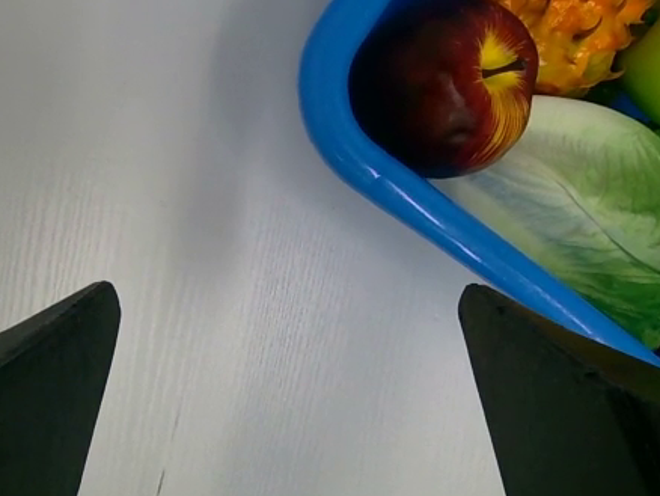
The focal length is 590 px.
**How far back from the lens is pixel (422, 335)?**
0.367 m.

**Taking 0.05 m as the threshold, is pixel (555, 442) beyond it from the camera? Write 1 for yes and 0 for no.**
1

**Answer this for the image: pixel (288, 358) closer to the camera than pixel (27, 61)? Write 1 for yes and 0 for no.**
0

